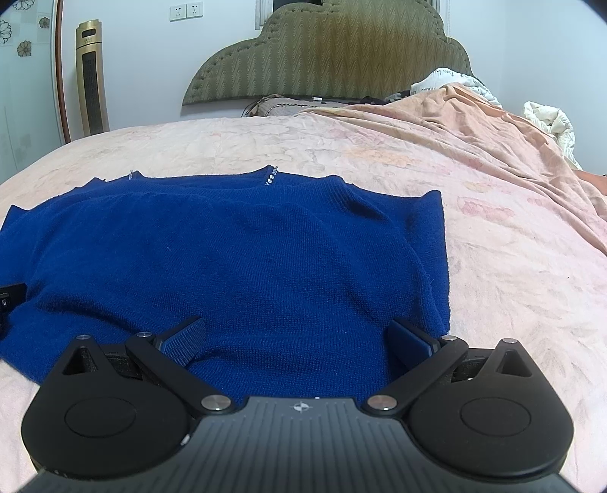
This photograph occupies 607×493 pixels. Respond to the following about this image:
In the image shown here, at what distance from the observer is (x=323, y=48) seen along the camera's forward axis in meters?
1.16

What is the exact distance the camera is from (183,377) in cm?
6.5

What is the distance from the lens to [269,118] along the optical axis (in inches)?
23.91

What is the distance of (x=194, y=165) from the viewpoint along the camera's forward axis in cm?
33.7

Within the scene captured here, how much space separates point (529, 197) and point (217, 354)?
1.402 feet

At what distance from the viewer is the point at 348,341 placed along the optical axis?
0.13 m

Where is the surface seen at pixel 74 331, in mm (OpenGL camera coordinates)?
(-131, -45, -119)

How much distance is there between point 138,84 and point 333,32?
1.03 metres

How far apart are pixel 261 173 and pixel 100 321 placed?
0.730 ft

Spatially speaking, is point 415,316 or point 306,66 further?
point 306,66

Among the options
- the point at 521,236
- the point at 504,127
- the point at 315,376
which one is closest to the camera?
the point at 315,376

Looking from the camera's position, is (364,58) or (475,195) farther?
(364,58)

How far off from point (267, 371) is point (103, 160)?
1.538 feet

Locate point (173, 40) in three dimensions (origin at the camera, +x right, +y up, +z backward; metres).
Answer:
(-0.629, 1.047, -0.980)

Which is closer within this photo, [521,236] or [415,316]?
[415,316]

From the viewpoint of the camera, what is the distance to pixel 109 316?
12.8 centimetres

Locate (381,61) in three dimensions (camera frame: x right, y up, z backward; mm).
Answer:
(444, 1070, -1260)

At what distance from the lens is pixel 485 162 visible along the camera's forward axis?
1.212 feet

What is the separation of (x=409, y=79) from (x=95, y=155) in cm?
164.1

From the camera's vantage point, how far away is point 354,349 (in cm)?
12.7

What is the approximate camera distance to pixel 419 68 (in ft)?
4.32

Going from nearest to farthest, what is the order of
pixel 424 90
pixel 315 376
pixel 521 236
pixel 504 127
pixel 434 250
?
pixel 315 376, pixel 434 250, pixel 521 236, pixel 504 127, pixel 424 90

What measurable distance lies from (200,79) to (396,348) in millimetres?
1447
